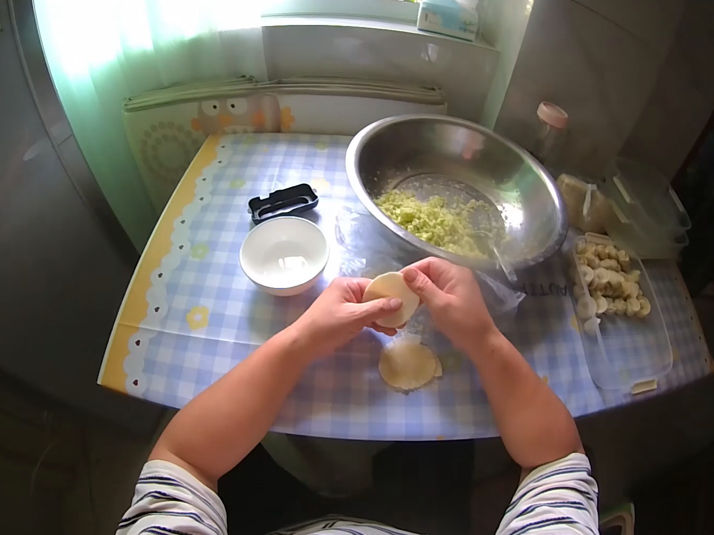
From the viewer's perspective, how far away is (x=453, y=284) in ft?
1.087

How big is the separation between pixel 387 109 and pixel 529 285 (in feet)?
1.437

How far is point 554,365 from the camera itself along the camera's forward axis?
15.41 inches

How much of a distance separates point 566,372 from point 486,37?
75.2 cm

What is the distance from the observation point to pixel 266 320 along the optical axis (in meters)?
0.407

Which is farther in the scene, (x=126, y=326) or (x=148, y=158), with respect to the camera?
(x=148, y=158)

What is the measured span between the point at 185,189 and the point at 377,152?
1.193 ft

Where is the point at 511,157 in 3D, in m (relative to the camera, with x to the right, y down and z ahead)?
(0.271, -0.192, 0.505)

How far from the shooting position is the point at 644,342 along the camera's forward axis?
1.343ft

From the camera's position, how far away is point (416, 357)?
0.381m

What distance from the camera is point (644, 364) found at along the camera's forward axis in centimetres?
38.4

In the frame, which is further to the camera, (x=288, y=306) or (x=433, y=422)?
(x=288, y=306)

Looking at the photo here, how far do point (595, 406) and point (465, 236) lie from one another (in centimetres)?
33.8

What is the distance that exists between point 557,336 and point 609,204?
1.066 ft

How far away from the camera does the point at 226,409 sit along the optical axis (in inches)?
10.97

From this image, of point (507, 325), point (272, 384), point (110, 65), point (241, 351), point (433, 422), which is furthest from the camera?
point (110, 65)

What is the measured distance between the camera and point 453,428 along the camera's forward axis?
1.119ft

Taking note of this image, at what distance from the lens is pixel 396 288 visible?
0.355m

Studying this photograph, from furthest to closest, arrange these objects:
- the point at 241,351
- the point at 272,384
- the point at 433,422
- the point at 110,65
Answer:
the point at 110,65 > the point at 241,351 > the point at 433,422 > the point at 272,384

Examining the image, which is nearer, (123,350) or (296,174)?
(123,350)

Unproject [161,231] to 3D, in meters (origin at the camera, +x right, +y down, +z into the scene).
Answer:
(-0.328, -0.059, 0.476)

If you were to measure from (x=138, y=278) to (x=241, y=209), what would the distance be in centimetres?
20.5

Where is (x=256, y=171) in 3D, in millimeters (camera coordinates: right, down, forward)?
(-190, -181, 578)
